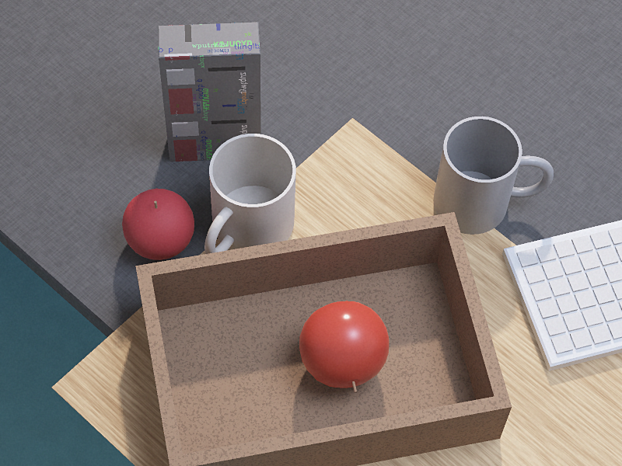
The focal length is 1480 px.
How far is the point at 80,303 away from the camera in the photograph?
141.1 cm

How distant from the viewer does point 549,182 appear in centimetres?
142.5

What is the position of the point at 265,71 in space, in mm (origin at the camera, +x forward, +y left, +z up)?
(1547, 48, 169)

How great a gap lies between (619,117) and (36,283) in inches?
48.63

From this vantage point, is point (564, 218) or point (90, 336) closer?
point (564, 218)

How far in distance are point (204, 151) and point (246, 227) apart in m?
0.12

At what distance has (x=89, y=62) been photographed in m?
1.55

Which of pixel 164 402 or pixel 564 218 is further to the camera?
pixel 564 218

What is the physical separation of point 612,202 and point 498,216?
0.12 m

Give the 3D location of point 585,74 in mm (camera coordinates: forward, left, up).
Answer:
(1556, -289, 167)

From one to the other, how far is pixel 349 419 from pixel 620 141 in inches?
16.54

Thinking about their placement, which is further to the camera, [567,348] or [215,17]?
[215,17]

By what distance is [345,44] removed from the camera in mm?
1567

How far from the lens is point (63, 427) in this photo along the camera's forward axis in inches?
92.25

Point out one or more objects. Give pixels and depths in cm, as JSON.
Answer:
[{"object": "mug", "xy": [251, 182], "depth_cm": 146.6}]

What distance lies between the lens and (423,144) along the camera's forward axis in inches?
59.37

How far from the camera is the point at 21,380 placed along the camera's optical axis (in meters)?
2.38

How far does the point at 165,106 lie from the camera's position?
1.40 m
